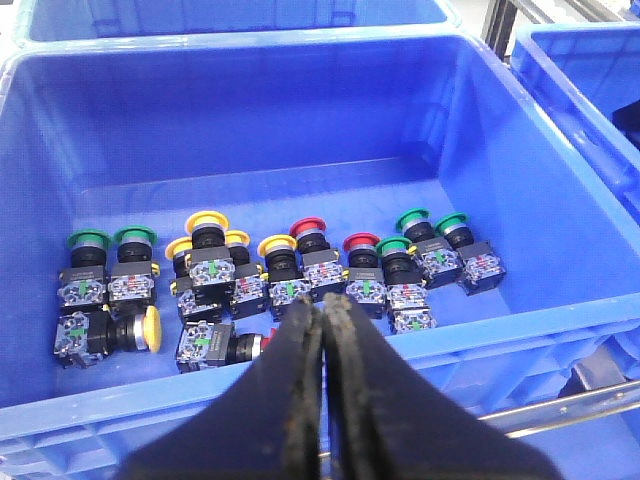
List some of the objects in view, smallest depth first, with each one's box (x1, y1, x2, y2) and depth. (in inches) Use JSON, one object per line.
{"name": "black motor with yellow cap", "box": [185, 210, 235, 305], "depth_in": 16.0}
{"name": "black motor with yellow cap", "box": [165, 236, 224, 323], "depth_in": 16.2}
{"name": "black motor with green cap", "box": [58, 229, 111, 314], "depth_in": 16.2}
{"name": "black motor with green cap", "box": [109, 225, 159, 313], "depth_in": 16.5}
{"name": "black motor with green cap", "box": [376, 236, 436, 333], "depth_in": 16.8}
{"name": "black motor with yellow cap", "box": [226, 230, 269, 320], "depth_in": 16.8}
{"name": "black motor with yellow cap", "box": [257, 234, 311, 321], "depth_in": 17.2}
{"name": "black motor with green cap", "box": [435, 212, 506, 295], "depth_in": 18.0}
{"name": "black motor with green cap", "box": [396, 208, 462, 289], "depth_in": 18.1}
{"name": "blue plastic bin", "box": [0, 29, 640, 479], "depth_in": 20.4}
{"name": "blue plastic bin", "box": [512, 23, 640, 378], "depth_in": 22.1}

